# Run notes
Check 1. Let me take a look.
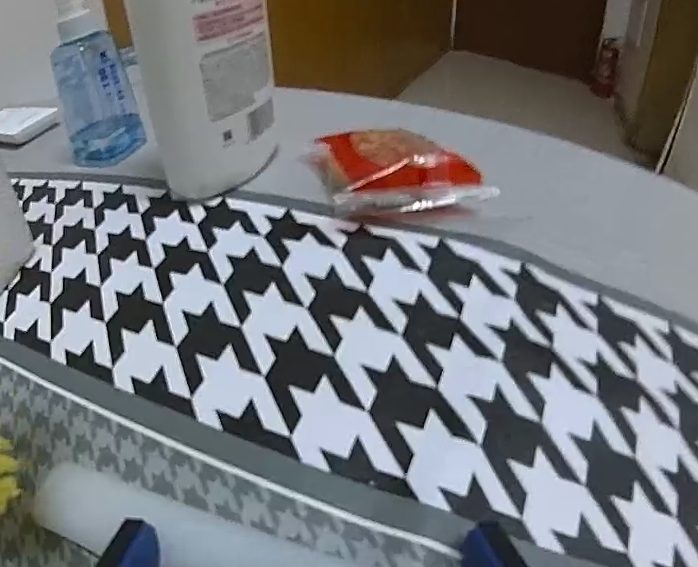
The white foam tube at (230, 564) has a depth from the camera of 0.099 m.
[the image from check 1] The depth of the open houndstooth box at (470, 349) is 0.160 m.
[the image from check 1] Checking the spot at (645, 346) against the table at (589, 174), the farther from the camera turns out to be the table at (589, 174).
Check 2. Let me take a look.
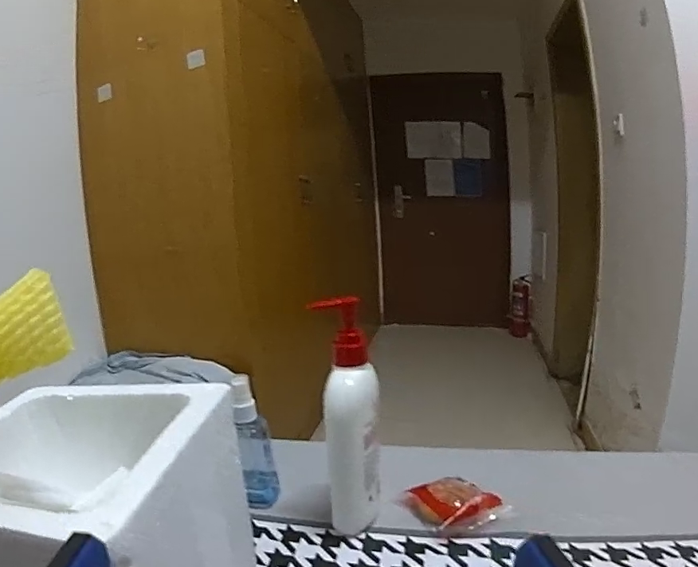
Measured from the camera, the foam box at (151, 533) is 0.178 m away.
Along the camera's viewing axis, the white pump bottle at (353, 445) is 0.364 m out.
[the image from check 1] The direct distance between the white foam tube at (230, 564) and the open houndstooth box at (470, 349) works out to 0.102 m.
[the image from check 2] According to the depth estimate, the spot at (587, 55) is 1.749 m from the camera.
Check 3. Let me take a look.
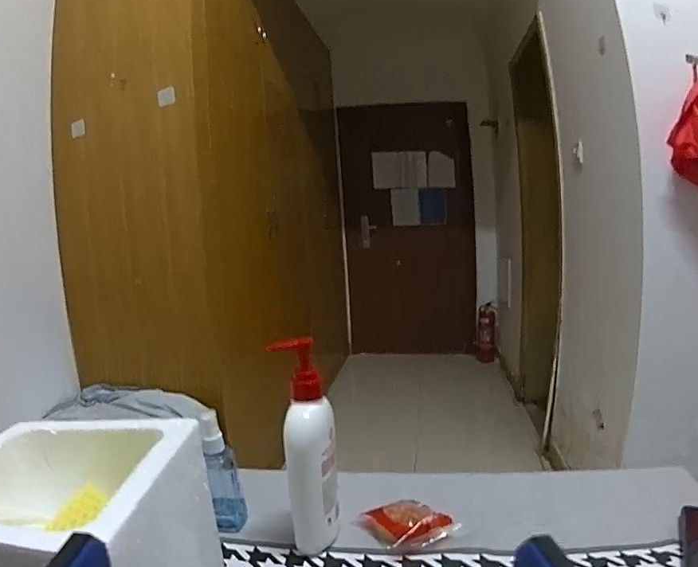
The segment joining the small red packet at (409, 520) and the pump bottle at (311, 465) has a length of 0.113 m.
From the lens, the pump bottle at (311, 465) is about 0.392 m away.
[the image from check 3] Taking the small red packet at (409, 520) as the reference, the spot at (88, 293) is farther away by 1.130 m.
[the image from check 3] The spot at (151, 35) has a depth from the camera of 1.402 m.
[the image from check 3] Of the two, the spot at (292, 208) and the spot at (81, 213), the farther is the spot at (292, 208).
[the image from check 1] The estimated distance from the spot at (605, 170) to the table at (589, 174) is 0.020 m.
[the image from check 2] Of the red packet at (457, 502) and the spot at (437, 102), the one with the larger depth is the spot at (437, 102).
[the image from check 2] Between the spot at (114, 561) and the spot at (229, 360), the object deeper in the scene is the spot at (229, 360).
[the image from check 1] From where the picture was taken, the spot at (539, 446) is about 0.132 m away.
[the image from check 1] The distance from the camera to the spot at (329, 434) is 0.135 m.
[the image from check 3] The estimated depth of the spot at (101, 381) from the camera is 1.584 m.
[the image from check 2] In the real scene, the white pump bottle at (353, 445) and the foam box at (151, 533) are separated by 0.207 m, point to point.
